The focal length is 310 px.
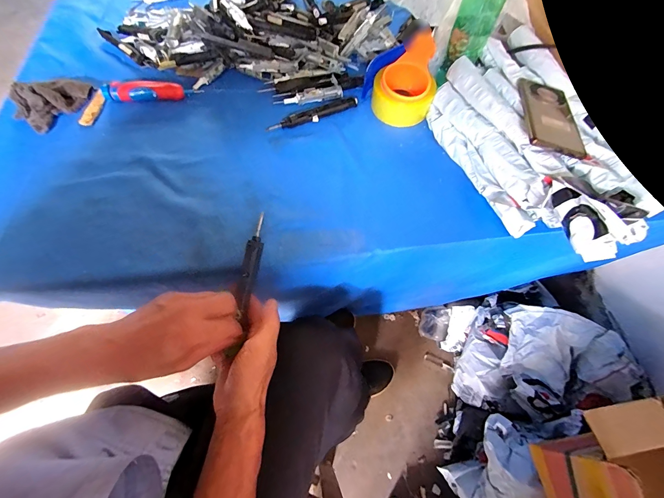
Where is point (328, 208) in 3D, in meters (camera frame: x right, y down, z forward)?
(-0.005, -0.060, 0.456)

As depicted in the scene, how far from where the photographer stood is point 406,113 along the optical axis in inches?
20.79

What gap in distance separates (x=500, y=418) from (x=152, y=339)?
0.797 m

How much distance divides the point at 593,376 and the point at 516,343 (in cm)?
15.9

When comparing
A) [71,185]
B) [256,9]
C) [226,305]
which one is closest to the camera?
[226,305]

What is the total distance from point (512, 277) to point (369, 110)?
1.573 feet

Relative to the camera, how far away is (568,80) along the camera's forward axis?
1.611ft

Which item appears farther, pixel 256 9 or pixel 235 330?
pixel 256 9

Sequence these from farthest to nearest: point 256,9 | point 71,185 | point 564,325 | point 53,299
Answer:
point 564,325
point 256,9
point 71,185
point 53,299

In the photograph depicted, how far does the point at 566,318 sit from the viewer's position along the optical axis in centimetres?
72.7

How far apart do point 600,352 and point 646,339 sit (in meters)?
0.093

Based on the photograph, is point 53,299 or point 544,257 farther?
point 544,257

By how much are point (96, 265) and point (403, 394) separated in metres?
0.847

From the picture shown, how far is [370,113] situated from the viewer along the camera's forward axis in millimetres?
545

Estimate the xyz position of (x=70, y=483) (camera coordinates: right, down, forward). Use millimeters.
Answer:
(-242, 217, 287)

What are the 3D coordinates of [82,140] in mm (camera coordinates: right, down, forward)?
(-404, -175, 502)

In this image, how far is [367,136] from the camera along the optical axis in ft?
1.725

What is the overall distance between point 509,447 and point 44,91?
113.3cm

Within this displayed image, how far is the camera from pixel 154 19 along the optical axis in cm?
62.8

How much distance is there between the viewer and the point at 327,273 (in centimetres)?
45.1

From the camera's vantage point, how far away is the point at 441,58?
1.873ft

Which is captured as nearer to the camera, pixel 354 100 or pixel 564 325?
pixel 354 100

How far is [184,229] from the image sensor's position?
1.398 ft
